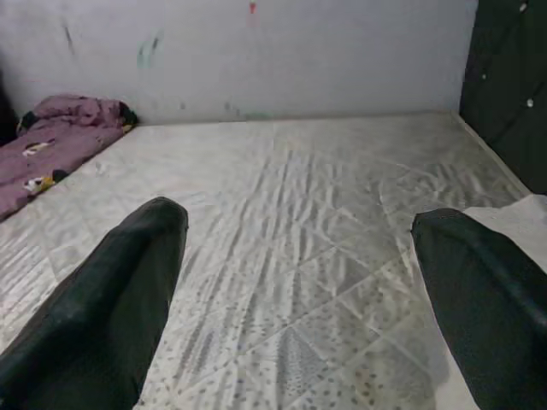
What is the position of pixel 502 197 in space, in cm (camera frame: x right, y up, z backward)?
(50.2, 0.8, -76.3)

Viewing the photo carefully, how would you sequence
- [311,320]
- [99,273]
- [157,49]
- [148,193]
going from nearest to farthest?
1. [99,273]
2. [311,320]
3. [148,193]
4. [157,49]

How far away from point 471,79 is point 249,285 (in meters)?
0.953

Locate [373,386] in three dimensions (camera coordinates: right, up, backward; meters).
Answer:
(0.130, -0.244, -0.457)

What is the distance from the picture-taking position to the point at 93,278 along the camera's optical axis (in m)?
0.061

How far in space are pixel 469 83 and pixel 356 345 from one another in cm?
95.7

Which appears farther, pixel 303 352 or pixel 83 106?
pixel 83 106

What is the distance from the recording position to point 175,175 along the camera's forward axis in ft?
3.334

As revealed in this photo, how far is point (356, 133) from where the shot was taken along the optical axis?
112.6 cm

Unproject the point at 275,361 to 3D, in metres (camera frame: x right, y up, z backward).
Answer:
(0.001, -0.230, -0.497)

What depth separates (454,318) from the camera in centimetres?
8.2

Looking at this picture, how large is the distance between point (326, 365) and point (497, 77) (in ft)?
2.855

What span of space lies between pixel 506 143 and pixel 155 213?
100.6 centimetres

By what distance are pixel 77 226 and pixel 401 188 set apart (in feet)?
2.604

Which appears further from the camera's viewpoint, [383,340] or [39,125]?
[39,125]

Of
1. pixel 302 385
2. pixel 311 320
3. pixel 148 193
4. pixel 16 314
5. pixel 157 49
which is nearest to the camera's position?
pixel 302 385

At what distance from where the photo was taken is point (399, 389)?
0.451m

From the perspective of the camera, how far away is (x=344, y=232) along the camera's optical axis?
2.378ft

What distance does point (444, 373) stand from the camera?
15.42 inches

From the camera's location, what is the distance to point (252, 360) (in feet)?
1.644

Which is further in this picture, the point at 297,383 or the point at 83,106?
the point at 83,106

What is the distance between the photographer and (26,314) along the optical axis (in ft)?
2.029

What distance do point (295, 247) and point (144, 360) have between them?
0.634m
